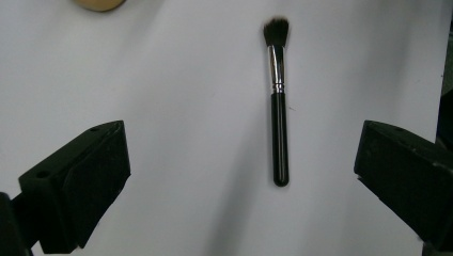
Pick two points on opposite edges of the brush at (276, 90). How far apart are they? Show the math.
Real span ≈ 14.5 cm
Edge pixels: (276, 19), (276, 185)
Apparent span = 185 - 19 = 166 px
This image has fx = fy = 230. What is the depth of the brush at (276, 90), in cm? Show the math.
Distance from the camera = focal length × real span / apparent span = 230 × 14.5 / 166 = 20.1 cm
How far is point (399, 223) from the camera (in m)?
0.176
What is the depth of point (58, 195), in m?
0.059
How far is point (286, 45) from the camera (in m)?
0.218
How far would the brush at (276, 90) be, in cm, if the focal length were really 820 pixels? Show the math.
Distance from the camera = focal length × real span / apparent span = 820 × 14.5 / 166 = 71.6 cm
